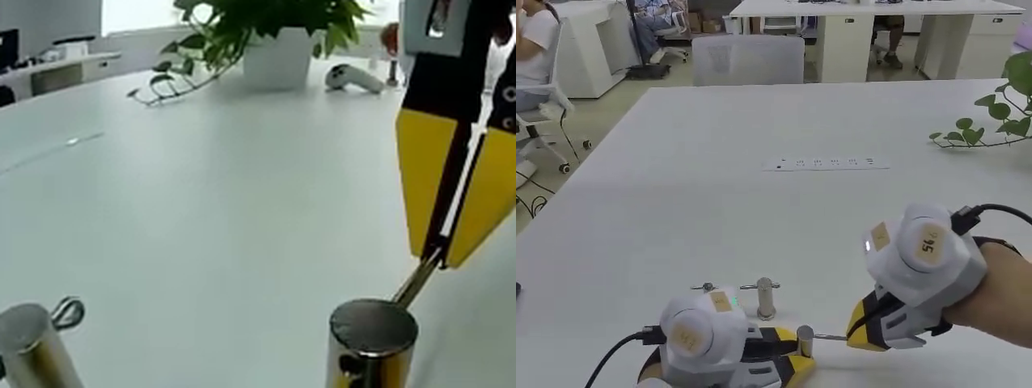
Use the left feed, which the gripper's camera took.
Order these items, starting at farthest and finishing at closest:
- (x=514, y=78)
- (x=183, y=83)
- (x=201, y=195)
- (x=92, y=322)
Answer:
1. (x=183, y=83)
2. (x=201, y=195)
3. (x=92, y=322)
4. (x=514, y=78)

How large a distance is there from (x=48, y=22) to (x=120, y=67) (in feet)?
7.360

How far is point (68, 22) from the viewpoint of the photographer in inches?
166.60

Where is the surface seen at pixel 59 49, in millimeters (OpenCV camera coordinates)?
(-1893, -1346, 3354)

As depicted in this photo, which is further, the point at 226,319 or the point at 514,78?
the point at 226,319

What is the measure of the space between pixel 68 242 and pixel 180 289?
4.02 inches

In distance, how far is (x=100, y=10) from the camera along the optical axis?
3.872 m

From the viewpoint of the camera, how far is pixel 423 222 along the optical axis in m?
0.122

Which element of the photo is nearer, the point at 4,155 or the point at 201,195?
the point at 201,195

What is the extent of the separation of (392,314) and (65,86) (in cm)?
361.8

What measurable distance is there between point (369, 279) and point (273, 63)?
641 mm

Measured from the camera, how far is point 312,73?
1.117m

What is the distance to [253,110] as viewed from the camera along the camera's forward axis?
24.80 inches

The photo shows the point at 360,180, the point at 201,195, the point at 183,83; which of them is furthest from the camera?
the point at 183,83

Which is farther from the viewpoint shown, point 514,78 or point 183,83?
point 183,83

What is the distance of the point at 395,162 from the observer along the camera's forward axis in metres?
0.398

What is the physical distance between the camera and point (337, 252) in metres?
0.238

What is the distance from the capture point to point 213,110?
63.8 centimetres

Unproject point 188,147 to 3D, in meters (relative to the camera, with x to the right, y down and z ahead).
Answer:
(-0.078, -0.051, 0.447)

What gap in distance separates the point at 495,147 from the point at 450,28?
4.7 centimetres

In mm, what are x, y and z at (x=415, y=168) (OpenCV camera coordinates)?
(50, -9, 125)

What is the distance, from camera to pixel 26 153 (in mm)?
476

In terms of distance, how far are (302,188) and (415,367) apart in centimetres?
20.0
